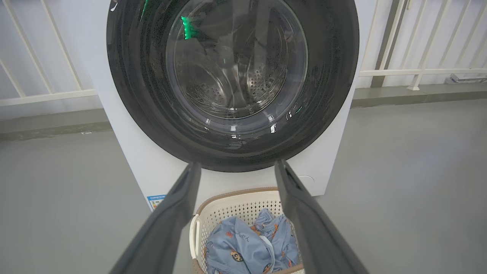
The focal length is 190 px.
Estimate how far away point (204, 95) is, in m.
0.45
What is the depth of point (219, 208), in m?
0.53
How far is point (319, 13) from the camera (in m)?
0.33
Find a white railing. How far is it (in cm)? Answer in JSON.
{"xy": [449, 63], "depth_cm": 140.3}
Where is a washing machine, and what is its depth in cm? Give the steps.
Position in the image: (223, 75)
Opposite edges: (102, 104), (350, 104)
Size in pixels = 350 - 102 = 248 px
Physical size: about 57.2 cm
Depth = focal length * physical size / size in pixels = 190 * 57.2 / 248 = 43.8 cm
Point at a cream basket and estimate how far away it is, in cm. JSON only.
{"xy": [241, 204], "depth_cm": 54.8}
